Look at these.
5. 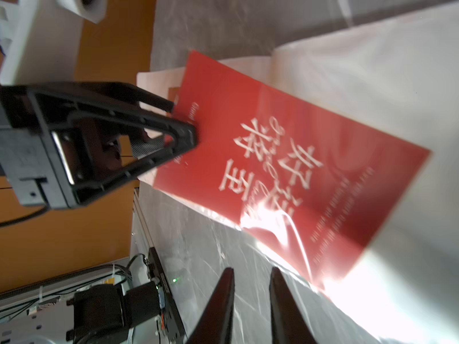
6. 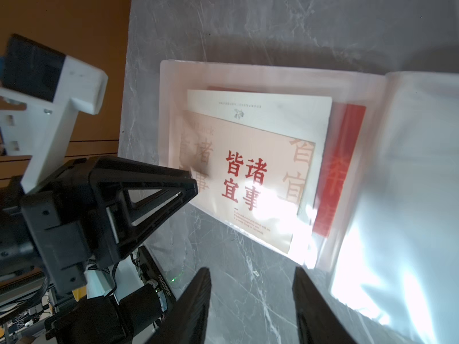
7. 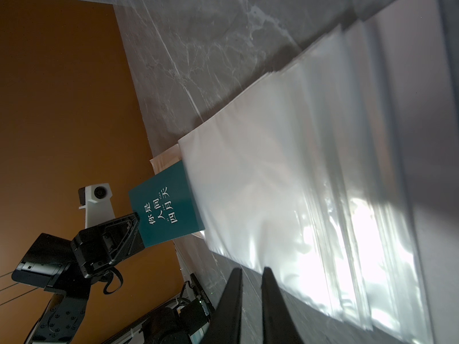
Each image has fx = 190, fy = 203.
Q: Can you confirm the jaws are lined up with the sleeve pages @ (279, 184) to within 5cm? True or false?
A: true
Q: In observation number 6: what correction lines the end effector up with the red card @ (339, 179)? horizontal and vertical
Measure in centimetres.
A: 6.3cm right and 1.9cm up
